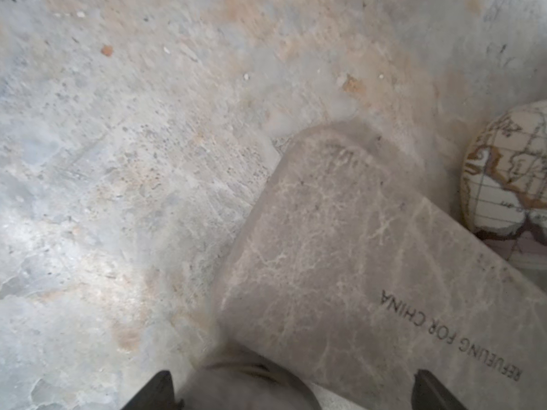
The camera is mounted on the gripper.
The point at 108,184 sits 0.114 meters from the camera.
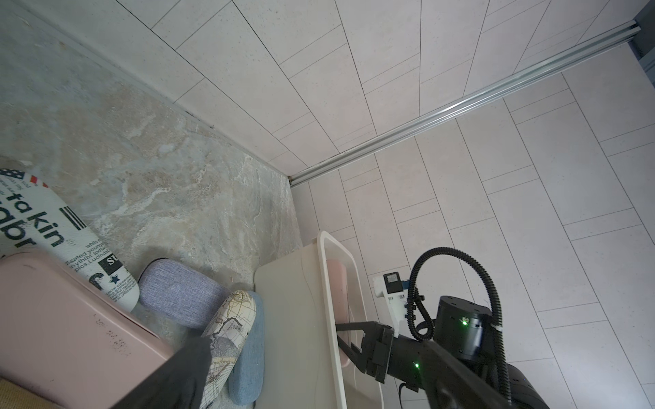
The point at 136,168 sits 0.319 meters from the camera.
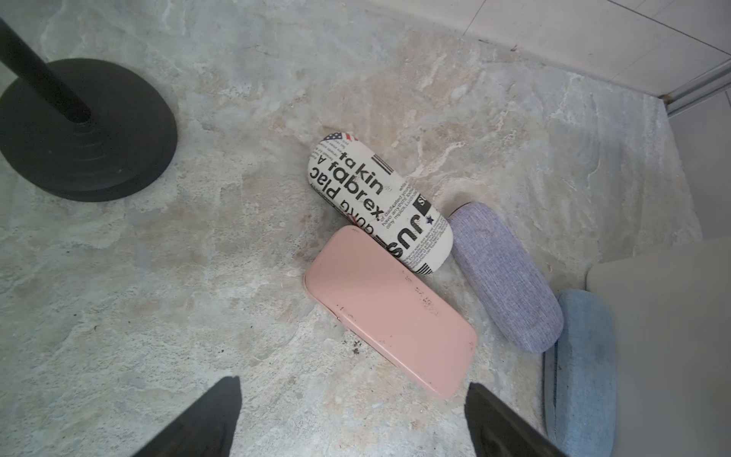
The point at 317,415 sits 0.212 meters from the camera.
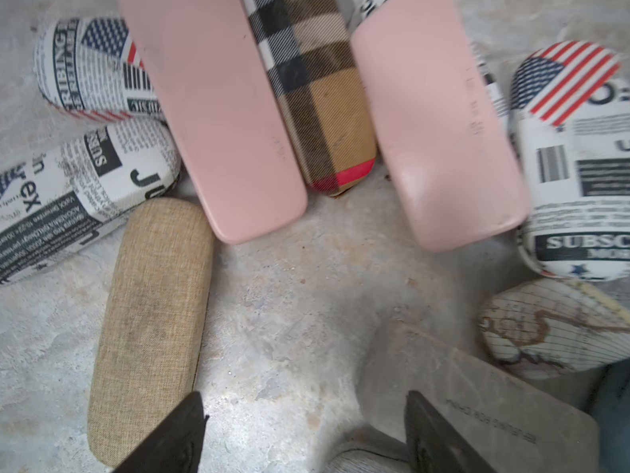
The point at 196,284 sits 0.171 meters from the camera.
